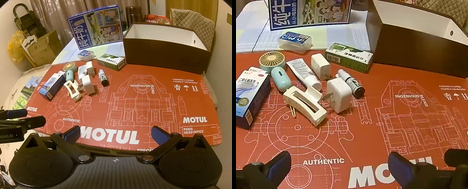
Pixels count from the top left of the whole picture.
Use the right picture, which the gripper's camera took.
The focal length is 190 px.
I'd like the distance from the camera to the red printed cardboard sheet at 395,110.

0.397 meters

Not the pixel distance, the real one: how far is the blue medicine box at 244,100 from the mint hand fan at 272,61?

0.132 meters

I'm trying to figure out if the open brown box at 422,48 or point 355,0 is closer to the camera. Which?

the open brown box at 422,48

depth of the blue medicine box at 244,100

0.301 meters

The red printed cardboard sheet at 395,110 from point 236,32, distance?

0.566 meters

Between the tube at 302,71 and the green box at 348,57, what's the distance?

0.119 meters

